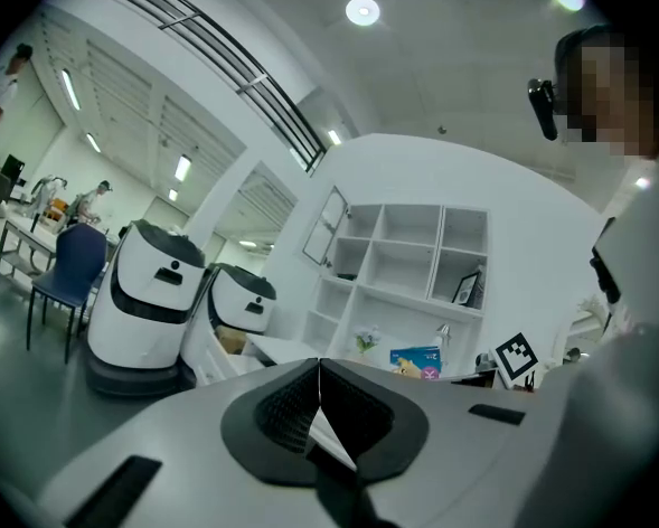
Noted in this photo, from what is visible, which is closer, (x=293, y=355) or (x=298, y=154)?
(x=293, y=355)

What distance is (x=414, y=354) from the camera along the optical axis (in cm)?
24.7

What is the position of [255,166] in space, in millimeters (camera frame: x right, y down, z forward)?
(-836, -1154, 1724)

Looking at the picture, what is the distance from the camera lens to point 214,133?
172.5 centimetres

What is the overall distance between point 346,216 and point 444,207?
2.254 ft

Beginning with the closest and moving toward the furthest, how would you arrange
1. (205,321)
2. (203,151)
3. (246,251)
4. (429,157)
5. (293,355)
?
(293,355), (205,321), (429,157), (203,151), (246,251)

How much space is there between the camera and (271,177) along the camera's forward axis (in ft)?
6.592

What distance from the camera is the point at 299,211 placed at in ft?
7.059

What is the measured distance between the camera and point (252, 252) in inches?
233.08

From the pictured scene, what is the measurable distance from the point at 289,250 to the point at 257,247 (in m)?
4.134

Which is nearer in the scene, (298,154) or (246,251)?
(298,154)

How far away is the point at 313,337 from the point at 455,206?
1.295 metres

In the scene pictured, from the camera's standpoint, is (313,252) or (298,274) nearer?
(313,252)

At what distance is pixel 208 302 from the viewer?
1.027m

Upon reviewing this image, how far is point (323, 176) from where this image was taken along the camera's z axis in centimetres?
227.4

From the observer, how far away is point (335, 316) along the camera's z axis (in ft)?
3.942

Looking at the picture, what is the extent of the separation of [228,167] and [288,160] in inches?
46.10

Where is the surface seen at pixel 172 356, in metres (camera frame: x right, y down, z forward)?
(-1.012, 0.589, 0.743)

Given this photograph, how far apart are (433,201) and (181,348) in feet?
7.341

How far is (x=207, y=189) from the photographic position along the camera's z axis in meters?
3.190

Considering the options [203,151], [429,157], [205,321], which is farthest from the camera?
[203,151]

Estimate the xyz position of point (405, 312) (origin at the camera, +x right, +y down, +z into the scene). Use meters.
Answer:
(0.475, 0.297, 0.983)

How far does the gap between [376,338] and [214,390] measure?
0.892 metres
